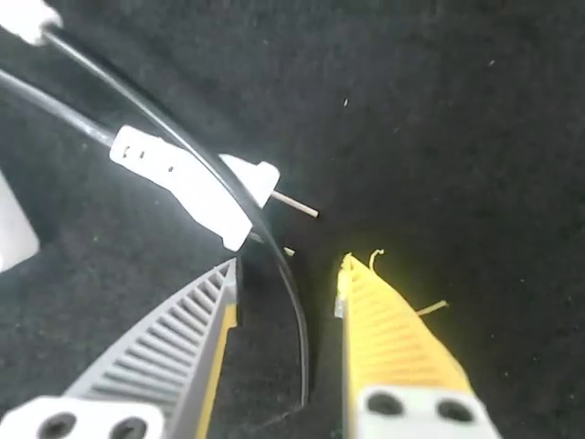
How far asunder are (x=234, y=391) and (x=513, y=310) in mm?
84

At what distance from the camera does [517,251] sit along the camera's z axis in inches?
4.55

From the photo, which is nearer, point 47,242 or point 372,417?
point 372,417

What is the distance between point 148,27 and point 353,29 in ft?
0.162

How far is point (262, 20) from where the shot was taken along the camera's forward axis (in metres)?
0.100

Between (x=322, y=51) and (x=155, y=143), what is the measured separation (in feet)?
0.154

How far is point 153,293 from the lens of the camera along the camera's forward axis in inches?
4.58

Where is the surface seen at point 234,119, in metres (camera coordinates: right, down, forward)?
(-0.012, -0.024, 0.106)

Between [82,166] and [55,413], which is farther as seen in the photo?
[82,166]

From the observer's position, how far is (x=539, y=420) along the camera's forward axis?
5.12 inches

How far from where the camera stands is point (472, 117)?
107 millimetres

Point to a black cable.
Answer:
(299, 312)

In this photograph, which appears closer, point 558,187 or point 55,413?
point 55,413

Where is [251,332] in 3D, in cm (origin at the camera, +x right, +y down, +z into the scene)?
(-0.9, 3.4, 12.0)

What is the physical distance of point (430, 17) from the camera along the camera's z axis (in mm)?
101

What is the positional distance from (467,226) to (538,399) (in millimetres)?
62

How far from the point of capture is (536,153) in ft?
0.358

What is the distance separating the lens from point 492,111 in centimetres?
10.6
